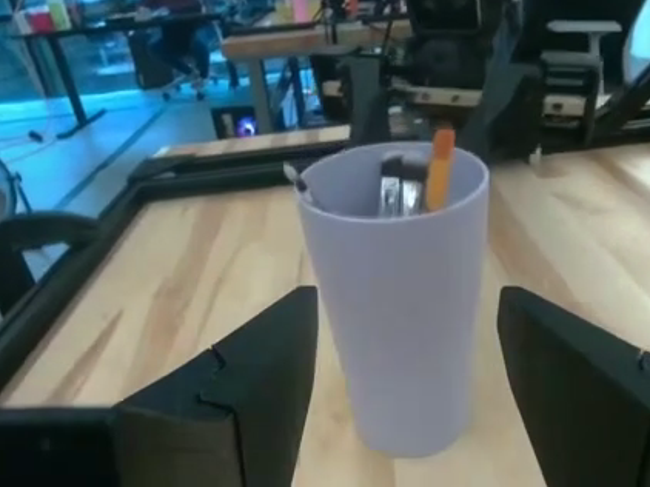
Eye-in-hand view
Q1. What would you say the width of the cup is in meters? Number only.
A1. 0.064

Q2. What is the longest dimension of the cup in meters? Number only.
A2. 0.143

